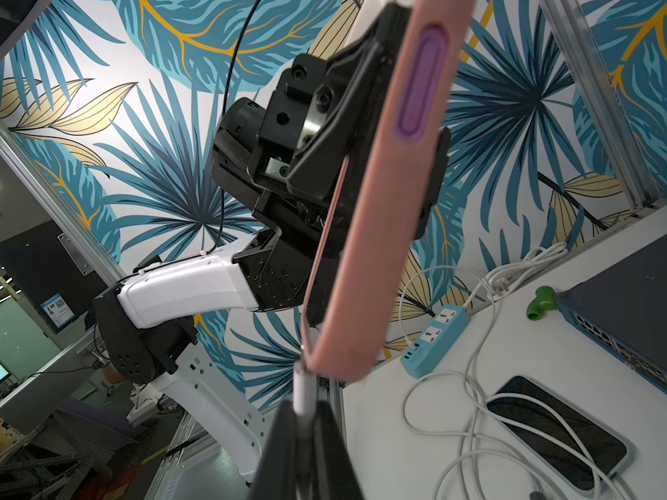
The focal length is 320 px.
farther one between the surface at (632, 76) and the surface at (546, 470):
the surface at (632, 76)
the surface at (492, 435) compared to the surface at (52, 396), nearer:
the surface at (492, 435)
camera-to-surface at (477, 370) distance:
58cm
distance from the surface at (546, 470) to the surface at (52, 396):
102cm
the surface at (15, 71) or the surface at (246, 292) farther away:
the surface at (15, 71)
